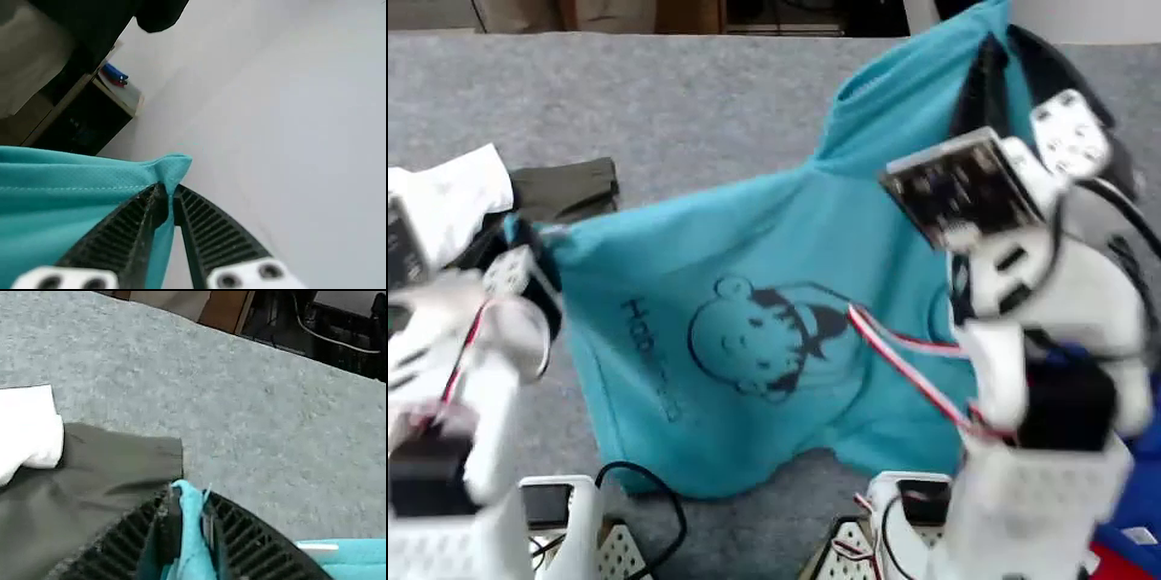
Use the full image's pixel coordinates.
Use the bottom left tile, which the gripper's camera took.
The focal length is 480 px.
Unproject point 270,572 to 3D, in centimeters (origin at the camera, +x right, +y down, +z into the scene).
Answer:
(1.5, 2.7, 9.5)

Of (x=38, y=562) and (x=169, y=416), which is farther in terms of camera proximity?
(x=169, y=416)

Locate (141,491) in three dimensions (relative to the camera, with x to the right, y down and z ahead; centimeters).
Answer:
(-4.0, 4.3, 37.0)

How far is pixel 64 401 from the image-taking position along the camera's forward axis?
42.5cm

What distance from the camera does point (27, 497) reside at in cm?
36.2

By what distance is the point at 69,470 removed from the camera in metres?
0.379

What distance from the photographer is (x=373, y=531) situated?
37.4 cm

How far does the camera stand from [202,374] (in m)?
0.466

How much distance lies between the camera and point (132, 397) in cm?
43.7

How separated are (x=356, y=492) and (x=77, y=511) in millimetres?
225

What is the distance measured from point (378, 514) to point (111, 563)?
333mm

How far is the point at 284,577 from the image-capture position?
94 mm

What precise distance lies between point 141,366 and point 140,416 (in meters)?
0.063

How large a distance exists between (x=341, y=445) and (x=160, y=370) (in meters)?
0.184

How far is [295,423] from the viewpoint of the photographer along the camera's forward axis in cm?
43.8

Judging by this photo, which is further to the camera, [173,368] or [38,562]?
[173,368]
